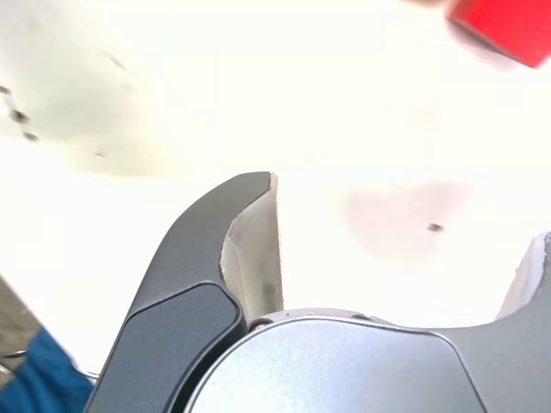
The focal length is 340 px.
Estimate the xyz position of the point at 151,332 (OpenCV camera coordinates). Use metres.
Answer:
(-0.024, 0.025, 0.066)

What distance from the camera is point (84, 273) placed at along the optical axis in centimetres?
35.8

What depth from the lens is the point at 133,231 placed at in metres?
0.310

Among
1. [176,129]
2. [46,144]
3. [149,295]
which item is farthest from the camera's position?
[46,144]

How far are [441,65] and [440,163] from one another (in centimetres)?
6.3

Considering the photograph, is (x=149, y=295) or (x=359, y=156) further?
(x=359, y=156)

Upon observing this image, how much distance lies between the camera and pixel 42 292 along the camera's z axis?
0.394m

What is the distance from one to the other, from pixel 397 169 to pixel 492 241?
97mm

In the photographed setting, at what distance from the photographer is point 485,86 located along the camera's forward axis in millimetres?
195

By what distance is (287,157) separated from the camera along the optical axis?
242mm

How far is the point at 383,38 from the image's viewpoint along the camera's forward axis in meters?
0.190

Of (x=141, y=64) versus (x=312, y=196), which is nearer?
(x=141, y=64)

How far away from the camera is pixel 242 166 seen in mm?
252

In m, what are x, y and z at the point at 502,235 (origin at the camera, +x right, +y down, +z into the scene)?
(0.170, 0.021, 0.246)

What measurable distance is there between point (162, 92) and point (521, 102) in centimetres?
22.6

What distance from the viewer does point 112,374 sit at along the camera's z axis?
0.197 ft

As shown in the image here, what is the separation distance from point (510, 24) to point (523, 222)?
0.496 feet

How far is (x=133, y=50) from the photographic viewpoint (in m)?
0.218

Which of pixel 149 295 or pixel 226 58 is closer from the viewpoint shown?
pixel 149 295

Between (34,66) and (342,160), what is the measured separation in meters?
0.228

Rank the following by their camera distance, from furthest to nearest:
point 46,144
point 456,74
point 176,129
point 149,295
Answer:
point 46,144
point 176,129
point 456,74
point 149,295

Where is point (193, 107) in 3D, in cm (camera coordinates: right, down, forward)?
(-5.5, -6.9, 23.3)

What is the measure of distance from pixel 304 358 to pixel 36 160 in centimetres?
31.4
